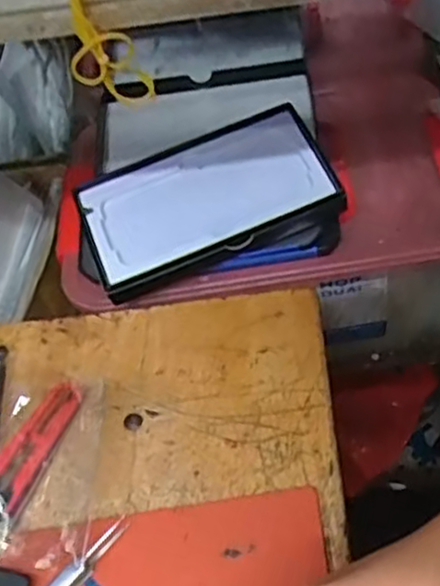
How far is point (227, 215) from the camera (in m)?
0.490
